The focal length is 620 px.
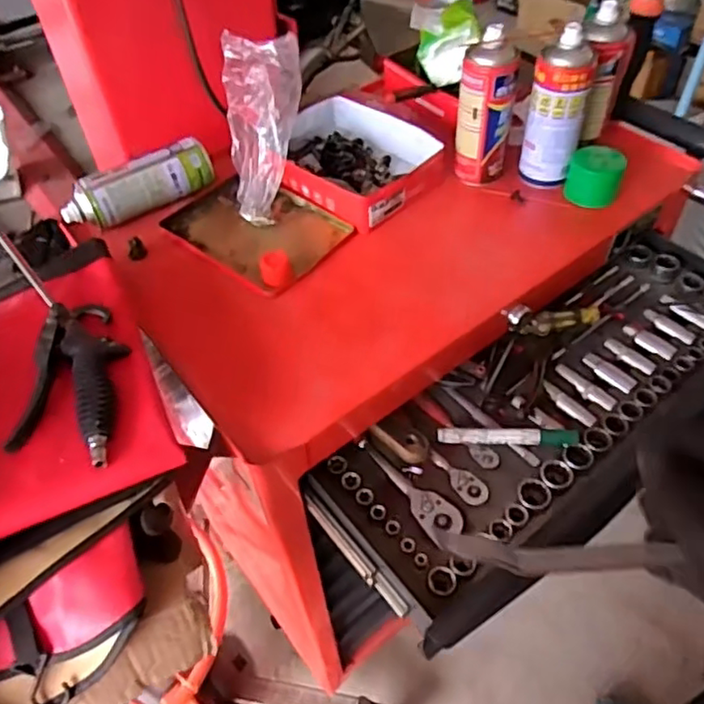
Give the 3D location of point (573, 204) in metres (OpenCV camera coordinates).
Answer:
(0.277, -0.185, 0.776)

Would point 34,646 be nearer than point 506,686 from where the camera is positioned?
Yes

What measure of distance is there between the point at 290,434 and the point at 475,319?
9.52 inches

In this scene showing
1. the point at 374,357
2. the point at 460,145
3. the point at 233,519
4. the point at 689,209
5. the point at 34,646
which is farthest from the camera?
the point at 689,209

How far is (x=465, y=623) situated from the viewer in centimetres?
52.3

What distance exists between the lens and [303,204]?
78.7 cm

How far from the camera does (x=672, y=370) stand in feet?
2.296

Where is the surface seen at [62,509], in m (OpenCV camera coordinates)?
(-0.216, 0.117, 0.462)

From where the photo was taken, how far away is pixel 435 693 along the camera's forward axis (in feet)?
4.468

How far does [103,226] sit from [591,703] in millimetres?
1367

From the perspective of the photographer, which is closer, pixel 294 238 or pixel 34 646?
pixel 34 646

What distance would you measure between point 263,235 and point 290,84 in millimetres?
179

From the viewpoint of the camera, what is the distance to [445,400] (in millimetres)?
699

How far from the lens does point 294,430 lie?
0.565 meters

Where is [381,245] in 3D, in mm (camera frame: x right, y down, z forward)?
(35, -127, 739)

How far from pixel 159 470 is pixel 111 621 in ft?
0.367

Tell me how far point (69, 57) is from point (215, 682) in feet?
3.821

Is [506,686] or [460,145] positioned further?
[506,686]

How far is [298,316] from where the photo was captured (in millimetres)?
657

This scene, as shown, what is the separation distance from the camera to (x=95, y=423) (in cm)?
49.0

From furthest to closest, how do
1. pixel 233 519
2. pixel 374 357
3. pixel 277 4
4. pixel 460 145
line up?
1. pixel 233 519
2. pixel 277 4
3. pixel 460 145
4. pixel 374 357

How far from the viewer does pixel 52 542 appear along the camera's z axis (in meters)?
0.467

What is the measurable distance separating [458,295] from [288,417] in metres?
0.246
